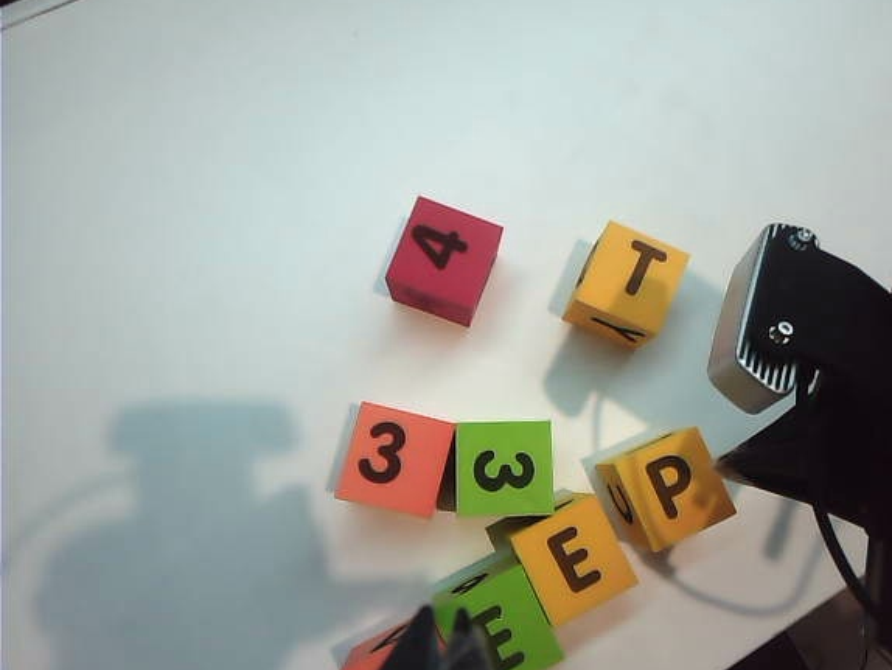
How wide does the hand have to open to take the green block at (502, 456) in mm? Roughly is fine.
49 mm
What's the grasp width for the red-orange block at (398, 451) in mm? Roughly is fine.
48 mm
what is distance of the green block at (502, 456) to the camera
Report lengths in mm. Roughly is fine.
367 mm
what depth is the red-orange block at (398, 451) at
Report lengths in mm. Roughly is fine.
363 mm
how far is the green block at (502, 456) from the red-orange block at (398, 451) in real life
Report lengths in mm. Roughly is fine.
54 mm
